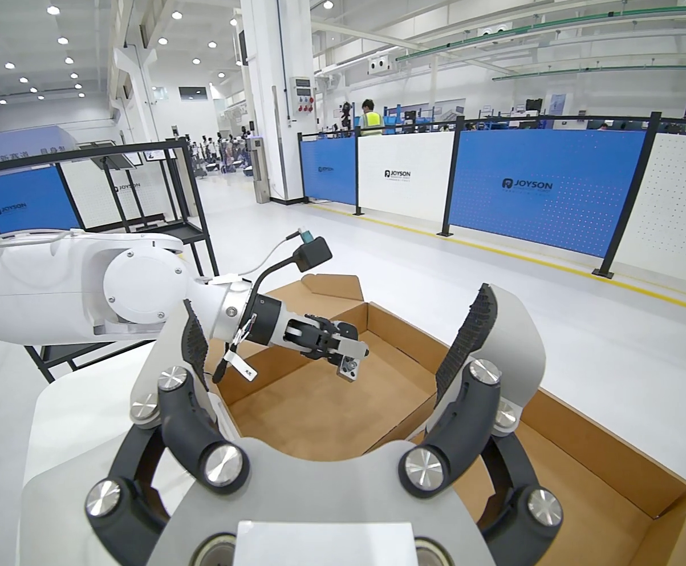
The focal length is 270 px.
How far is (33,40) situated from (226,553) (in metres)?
6.83

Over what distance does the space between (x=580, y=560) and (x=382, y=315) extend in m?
0.39

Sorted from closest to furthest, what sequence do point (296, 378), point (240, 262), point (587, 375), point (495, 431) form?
1. point (495, 431)
2. point (296, 378)
3. point (587, 375)
4. point (240, 262)

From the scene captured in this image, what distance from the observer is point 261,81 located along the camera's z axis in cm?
336.4

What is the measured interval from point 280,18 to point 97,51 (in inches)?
152.31

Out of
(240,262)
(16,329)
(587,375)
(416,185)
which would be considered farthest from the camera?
(416,185)

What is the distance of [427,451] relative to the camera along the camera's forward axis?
6.2cm

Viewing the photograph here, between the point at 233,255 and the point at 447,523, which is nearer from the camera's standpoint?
the point at 447,523

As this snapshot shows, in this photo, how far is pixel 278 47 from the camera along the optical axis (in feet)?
10.39

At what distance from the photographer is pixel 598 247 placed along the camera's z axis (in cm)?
215.4

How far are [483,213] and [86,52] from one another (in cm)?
681.7

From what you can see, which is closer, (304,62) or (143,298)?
(143,298)

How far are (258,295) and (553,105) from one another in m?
5.48

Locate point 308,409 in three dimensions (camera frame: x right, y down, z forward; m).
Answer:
(-0.058, 0.192, 0.410)

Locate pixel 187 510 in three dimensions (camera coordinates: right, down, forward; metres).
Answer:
(-0.032, 0.046, 0.052)

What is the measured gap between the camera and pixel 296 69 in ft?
10.79

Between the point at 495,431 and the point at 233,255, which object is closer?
the point at 495,431

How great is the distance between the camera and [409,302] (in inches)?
74.59

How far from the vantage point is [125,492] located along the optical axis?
0.06 metres

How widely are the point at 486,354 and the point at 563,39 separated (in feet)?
18.38

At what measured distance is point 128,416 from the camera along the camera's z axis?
1.320 feet

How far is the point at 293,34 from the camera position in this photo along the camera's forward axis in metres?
3.09

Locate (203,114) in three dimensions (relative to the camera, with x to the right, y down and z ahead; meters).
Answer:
(-2.543, -2.979, 4.745)
